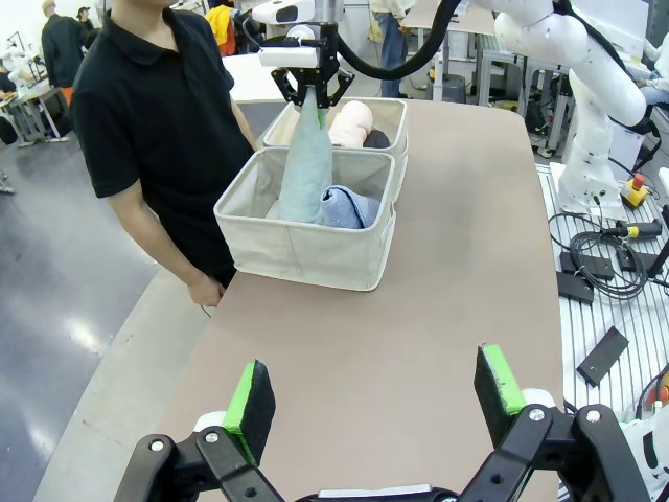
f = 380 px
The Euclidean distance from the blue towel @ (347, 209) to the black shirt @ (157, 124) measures 40.6 cm.
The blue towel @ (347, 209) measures 5.6 cm across.
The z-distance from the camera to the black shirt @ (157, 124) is 63.9 cm.
